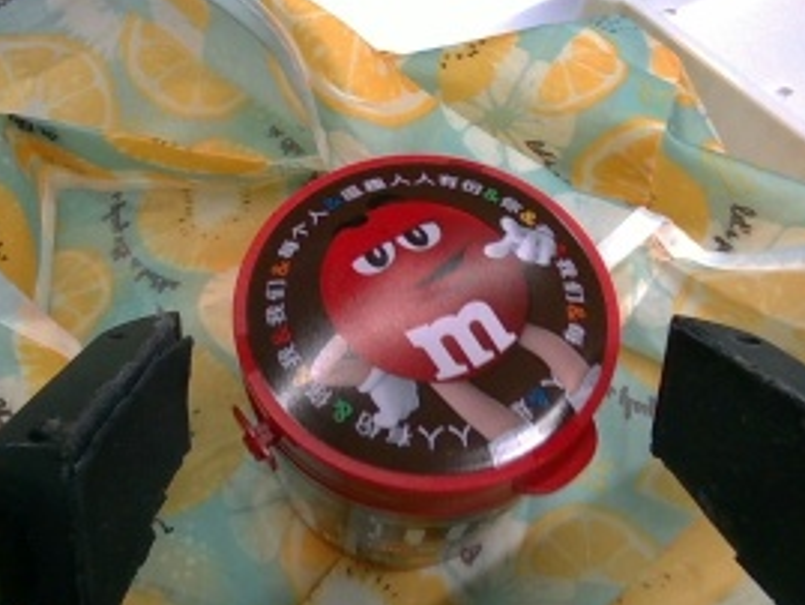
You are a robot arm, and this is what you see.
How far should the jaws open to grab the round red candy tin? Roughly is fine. To grasp the round red candy tin, the gripper must open about 3in.
